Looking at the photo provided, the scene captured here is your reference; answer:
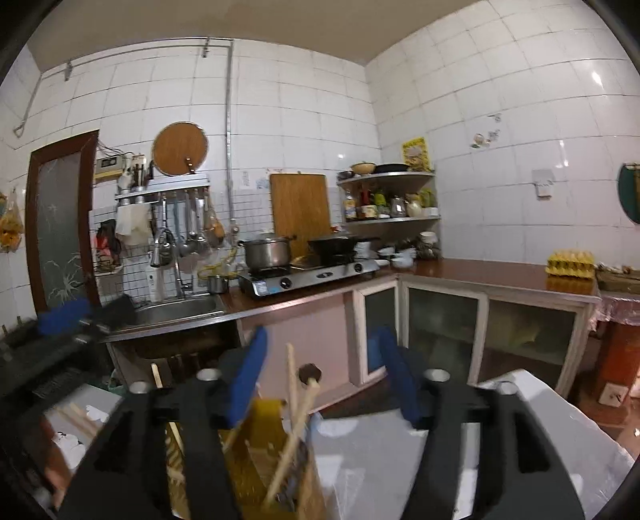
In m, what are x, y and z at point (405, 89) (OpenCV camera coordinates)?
(0.723, -1.492, 1.649)

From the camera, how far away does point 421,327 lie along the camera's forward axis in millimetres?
1330

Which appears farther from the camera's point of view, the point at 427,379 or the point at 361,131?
the point at 361,131

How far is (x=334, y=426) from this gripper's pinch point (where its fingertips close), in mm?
277

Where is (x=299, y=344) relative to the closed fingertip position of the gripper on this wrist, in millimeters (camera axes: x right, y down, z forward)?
(-108, 360, 1022)

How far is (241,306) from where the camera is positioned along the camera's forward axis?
1.021 metres

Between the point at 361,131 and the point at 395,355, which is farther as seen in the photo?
the point at 361,131

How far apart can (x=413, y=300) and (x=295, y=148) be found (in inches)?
51.46

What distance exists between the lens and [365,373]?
132.5cm

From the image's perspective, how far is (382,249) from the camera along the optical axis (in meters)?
1.975

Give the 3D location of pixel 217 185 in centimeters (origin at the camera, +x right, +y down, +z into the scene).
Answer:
(-64.7, -48.4, 139.8)

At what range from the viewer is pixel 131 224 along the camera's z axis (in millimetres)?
1006

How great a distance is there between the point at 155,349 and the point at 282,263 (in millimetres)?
745

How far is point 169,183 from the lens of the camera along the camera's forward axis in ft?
3.886

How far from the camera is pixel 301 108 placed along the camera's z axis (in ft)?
5.427

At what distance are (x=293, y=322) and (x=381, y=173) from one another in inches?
47.04

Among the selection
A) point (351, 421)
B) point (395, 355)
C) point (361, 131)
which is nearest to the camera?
point (395, 355)

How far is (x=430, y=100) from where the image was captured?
58.61 inches

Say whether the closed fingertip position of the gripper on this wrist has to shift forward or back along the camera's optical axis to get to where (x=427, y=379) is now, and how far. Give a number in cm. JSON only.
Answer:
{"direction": "back", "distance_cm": 5.5}

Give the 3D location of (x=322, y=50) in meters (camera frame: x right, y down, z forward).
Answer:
(0.011, -1.976, 1.659)

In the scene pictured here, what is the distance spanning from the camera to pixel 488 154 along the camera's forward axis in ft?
4.064

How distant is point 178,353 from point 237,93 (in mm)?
1678

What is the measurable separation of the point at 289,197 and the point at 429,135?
1.189 m

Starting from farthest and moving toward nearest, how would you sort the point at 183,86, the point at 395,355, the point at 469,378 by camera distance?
the point at 183,86 > the point at 469,378 > the point at 395,355

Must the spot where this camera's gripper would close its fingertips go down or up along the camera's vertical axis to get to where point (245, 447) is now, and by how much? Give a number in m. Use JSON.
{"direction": "down", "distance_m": 0.130}

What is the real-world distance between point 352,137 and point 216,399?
2184 millimetres

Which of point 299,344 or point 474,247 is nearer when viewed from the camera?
point 299,344
